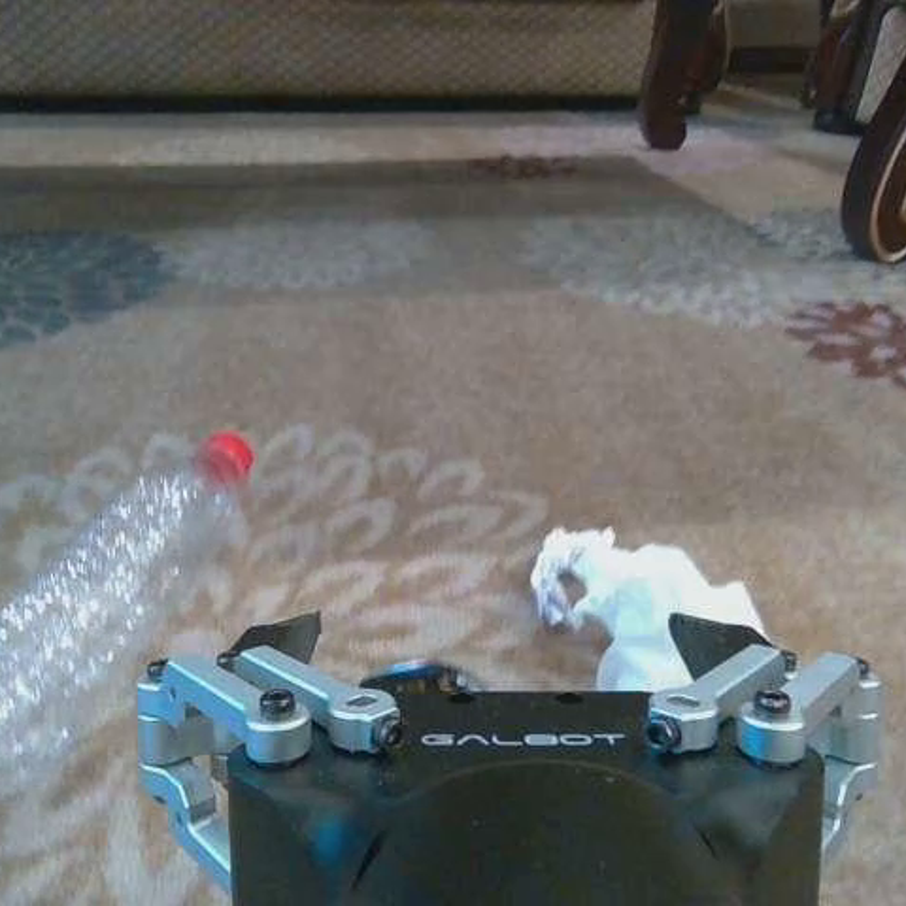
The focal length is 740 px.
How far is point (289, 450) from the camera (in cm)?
53.1
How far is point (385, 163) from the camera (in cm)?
133.0
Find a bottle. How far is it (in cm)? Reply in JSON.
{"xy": [10, 699], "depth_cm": 29.0}
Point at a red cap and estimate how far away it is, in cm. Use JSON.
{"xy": [233, 457], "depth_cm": 44.6}
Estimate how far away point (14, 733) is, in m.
0.29
